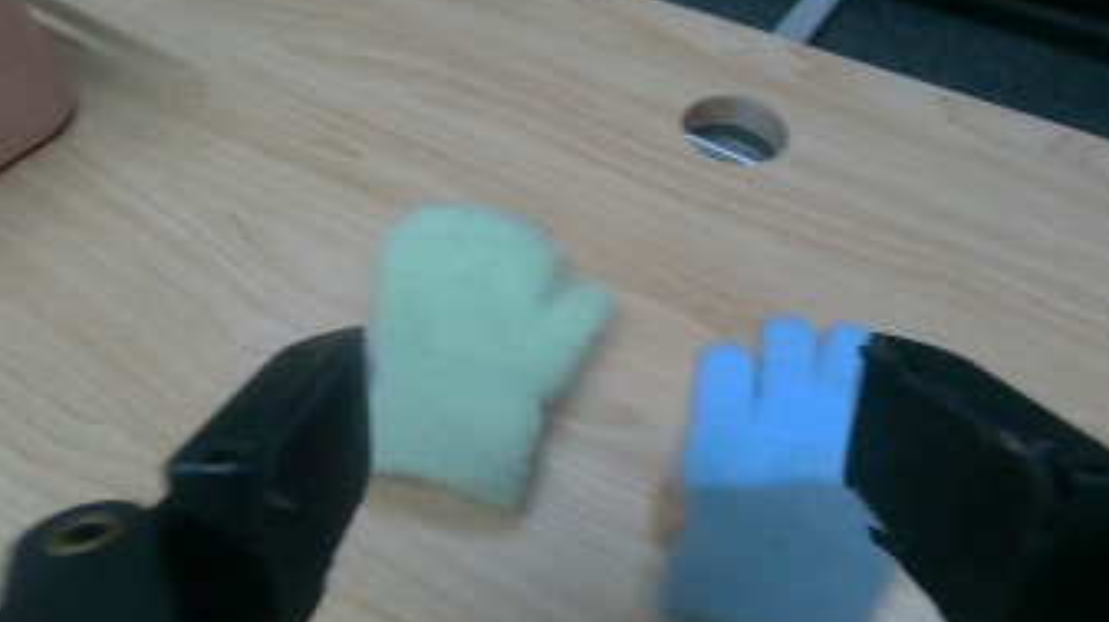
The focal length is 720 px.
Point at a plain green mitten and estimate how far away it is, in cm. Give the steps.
Pixel: (485, 330)
Edge pixels: (373, 324), (566, 377)
Apparent size = √((566 − 373)² + (377 − 324)²) = 200 px
Real size ≈ 7.0 cm
Depth = focal length × real size / apparent size = 720 × 7.0 / 200 = 25.2 cm
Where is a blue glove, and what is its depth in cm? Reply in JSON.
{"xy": [774, 567], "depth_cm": 20.2}
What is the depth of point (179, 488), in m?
0.07
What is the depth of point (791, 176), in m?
0.32
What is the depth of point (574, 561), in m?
0.22
